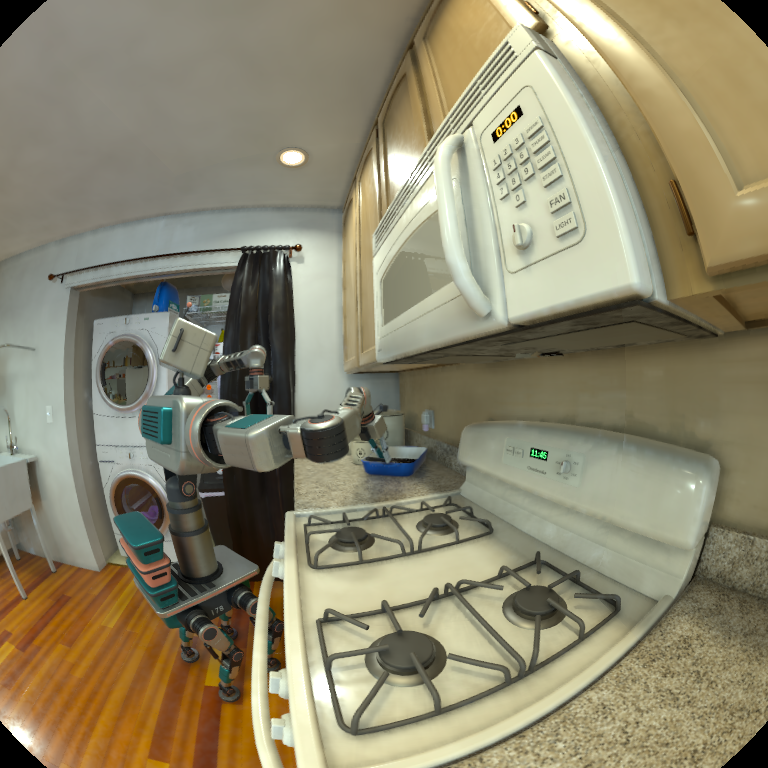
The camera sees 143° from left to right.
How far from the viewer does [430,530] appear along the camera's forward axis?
2.278 feet

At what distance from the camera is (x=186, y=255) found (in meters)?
1.48

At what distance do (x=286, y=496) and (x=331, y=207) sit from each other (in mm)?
1767

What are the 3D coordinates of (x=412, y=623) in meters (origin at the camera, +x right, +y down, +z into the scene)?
(0.044, 0.369, 0.373)

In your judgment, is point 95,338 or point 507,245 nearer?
point 507,245

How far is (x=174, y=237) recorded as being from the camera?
57.56 inches

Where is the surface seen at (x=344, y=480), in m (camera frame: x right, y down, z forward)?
(-0.149, 0.365, 1.120)

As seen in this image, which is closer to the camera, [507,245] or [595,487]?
[507,245]

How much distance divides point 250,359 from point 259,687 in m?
1.14

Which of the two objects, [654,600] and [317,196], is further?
[317,196]

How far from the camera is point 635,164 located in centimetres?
17.3

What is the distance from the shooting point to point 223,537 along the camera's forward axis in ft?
6.21

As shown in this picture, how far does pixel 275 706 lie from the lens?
0.68 meters

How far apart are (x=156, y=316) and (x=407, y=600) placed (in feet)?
7.08

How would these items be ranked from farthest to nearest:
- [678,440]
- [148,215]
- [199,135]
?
[148,215], [199,135], [678,440]

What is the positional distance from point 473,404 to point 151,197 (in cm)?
205.6

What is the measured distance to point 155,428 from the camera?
795 mm

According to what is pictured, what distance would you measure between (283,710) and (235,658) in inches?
12.05

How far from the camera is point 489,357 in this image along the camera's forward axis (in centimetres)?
69.8

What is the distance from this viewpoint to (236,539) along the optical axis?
1.50m

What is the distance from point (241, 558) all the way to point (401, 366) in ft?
3.67

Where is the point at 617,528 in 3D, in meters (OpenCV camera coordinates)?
(0.437, 0.270, 0.415)

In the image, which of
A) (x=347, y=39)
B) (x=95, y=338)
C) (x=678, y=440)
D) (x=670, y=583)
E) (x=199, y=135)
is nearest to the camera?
(x=670, y=583)
